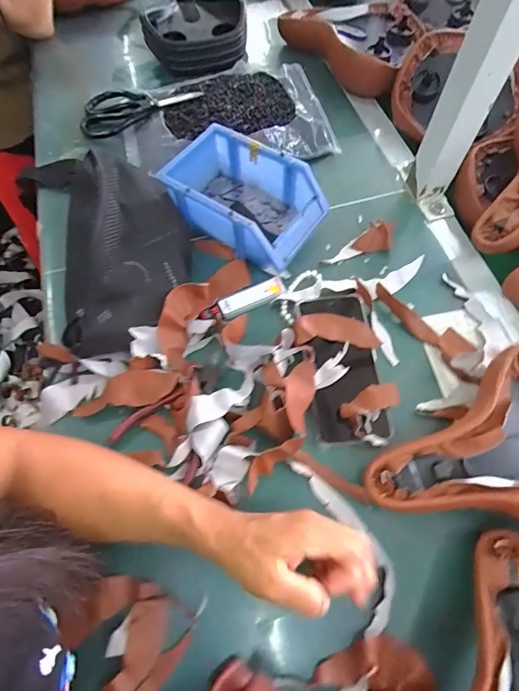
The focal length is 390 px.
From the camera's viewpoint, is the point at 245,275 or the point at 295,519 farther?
the point at 245,275

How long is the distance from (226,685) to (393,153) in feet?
2.455

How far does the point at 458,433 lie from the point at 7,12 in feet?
3.143

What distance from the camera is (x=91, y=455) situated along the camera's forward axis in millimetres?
346

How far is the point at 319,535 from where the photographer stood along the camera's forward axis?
290mm

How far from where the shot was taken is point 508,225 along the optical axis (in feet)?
1.437

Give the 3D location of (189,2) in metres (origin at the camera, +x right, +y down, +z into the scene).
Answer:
(-0.136, -0.670, 0.759)

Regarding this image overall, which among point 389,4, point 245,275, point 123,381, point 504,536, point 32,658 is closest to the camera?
point 32,658

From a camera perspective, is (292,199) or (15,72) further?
(15,72)

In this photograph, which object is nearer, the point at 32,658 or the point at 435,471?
the point at 32,658

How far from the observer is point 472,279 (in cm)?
54.1

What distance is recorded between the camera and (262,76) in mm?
636

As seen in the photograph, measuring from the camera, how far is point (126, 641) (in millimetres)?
318

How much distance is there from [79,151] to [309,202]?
38.4 cm

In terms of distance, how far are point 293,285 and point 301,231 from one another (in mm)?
65

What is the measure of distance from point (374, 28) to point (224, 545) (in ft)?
2.739

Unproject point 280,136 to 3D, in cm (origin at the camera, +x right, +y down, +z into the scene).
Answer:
(3.1, -30.5, 56.6)

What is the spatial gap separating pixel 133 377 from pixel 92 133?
436mm

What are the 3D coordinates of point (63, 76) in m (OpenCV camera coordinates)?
(-0.395, -0.542, 0.784)

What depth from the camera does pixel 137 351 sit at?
41.1 centimetres

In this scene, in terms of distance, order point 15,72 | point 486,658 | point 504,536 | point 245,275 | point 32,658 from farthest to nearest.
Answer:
point 15,72 → point 245,275 → point 504,536 → point 486,658 → point 32,658

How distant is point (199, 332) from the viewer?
43.7 centimetres

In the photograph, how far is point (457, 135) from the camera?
45.2cm
